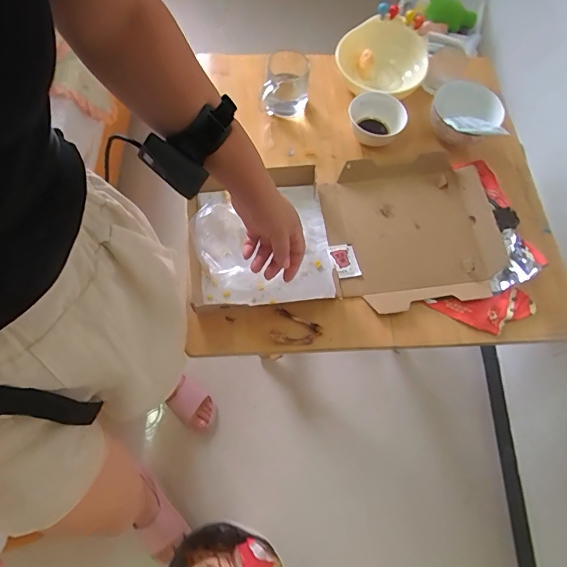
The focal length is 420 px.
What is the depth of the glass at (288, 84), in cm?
83.5
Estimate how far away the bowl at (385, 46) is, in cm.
89.3
